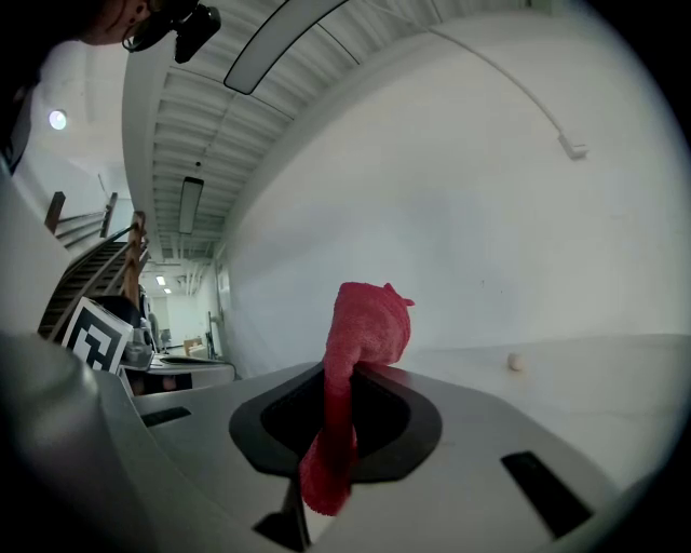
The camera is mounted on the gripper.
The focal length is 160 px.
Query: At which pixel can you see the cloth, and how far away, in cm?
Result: (361, 334), 10 cm
